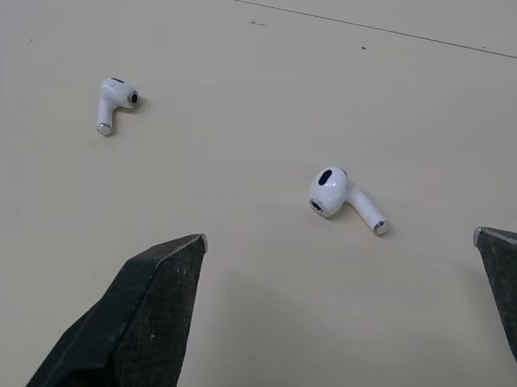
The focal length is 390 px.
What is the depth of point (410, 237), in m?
0.125
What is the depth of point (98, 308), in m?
0.063
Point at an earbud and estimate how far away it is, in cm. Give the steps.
Location: (117, 94)
Endpoints: (97, 116), (128, 84)
Apparent span = √((128 − 97)² + (116 − 84)²) = 45 px
Physical span ≈ 1.9 cm
Distance = focal length × physical span ÷ apparent span = 390 × 1.9 ÷ 45 = 16.5 cm
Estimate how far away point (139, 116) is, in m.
0.170
